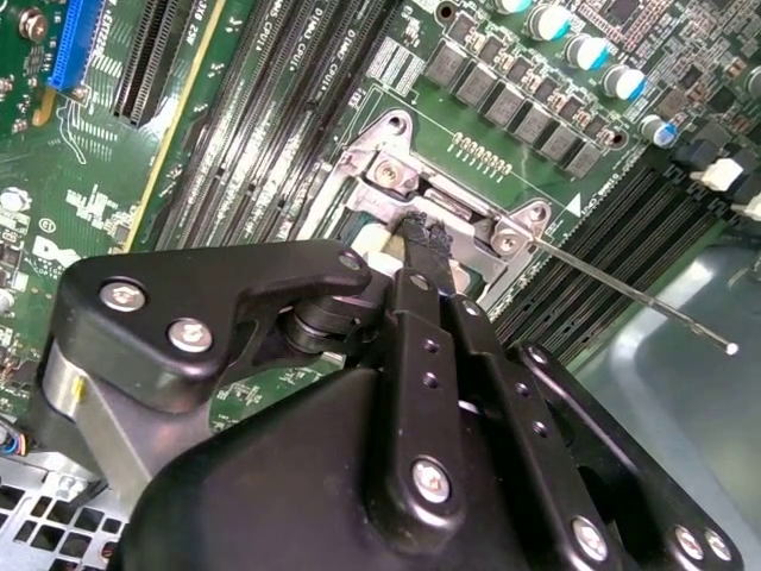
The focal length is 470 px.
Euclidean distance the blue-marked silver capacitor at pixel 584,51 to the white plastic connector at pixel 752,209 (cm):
7
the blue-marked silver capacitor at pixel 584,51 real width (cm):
1
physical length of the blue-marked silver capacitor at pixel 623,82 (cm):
1
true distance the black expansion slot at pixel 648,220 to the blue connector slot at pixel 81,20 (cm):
18
